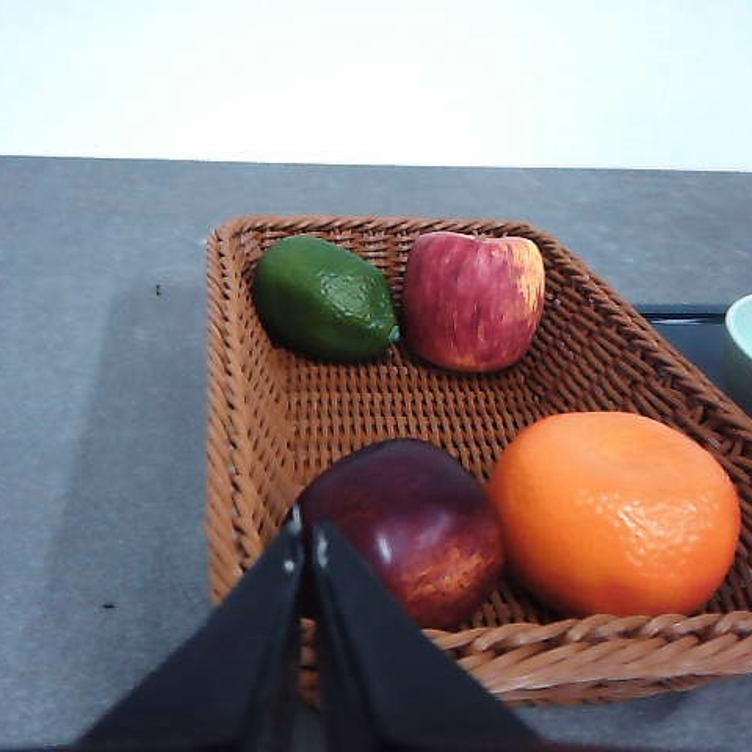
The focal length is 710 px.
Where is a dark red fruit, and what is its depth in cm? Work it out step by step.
Pixel: (412, 525)
Edges: (346, 458), (489, 590)
Size in the image = √((489 - 346)² + (590 - 458)²) = 195 px
True size ≈ 5.7 cm
Depth = focal length × true size / size in the image = 710 × 5.7 / 195 = 20.8 cm
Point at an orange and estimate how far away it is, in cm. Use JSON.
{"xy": [611, 511], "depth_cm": 21.2}
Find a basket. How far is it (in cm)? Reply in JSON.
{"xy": [240, 455], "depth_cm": 22.4}
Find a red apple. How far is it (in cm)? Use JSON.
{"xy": [470, 300], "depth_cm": 33.5}
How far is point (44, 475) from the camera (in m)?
0.307
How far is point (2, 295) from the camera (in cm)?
44.0
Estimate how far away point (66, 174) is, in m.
0.640
